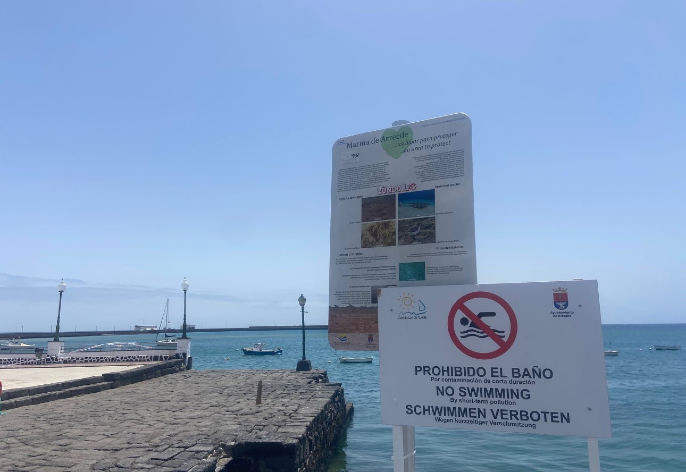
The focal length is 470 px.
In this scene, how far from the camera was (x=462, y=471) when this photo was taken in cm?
1216

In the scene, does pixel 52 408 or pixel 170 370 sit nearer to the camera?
pixel 52 408

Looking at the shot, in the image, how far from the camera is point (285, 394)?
12633mm

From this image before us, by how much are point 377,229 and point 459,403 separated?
1.66 meters

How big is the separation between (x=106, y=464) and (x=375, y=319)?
4.46m

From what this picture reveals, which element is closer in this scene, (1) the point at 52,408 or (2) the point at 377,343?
(2) the point at 377,343

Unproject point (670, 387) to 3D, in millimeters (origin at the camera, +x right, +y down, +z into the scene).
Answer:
(23250, 10729, 33281)

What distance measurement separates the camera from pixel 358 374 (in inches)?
1505

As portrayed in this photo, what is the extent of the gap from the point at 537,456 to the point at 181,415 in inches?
405

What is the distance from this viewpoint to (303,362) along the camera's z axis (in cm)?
1902

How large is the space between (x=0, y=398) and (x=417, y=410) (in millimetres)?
10692

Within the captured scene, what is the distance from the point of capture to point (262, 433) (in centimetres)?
811

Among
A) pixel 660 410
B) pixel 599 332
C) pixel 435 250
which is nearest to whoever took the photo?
pixel 599 332

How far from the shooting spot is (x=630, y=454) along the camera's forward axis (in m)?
15.0

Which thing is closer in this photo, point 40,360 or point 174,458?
point 174,458

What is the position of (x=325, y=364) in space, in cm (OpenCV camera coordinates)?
(-196, 1413, 5162)

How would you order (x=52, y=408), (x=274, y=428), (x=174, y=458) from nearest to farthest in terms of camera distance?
(x=174, y=458) → (x=274, y=428) → (x=52, y=408)

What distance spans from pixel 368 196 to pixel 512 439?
1411cm

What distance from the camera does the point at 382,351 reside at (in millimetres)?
3863

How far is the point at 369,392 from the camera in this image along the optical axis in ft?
88.6

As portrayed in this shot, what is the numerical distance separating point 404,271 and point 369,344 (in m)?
0.74

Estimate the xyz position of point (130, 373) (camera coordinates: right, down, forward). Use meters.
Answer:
(-6.79, 4.41, 15.00)

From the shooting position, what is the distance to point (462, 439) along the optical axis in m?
15.4
